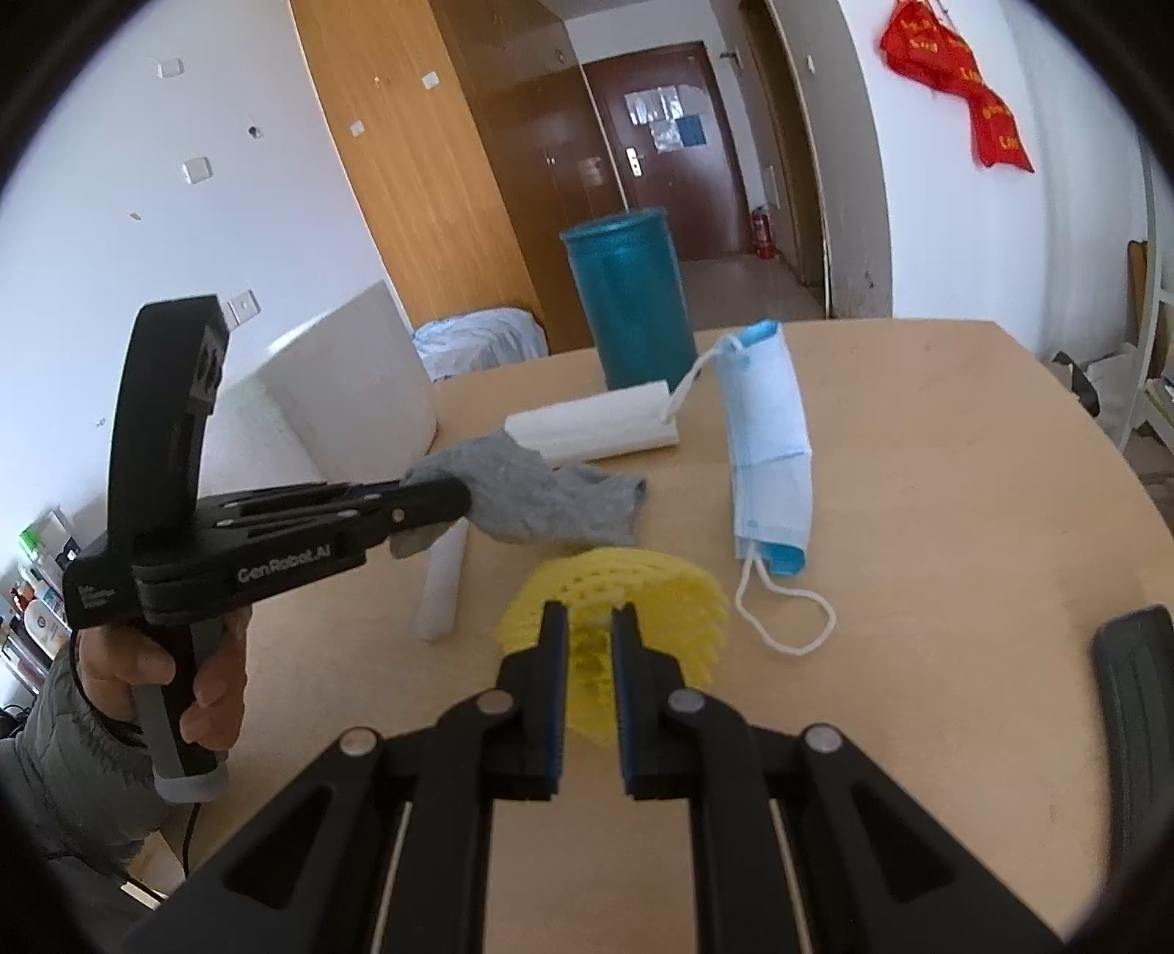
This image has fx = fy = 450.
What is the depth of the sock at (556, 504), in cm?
22.9
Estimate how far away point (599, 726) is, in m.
0.13
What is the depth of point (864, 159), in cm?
94.0
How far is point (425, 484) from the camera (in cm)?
18.9
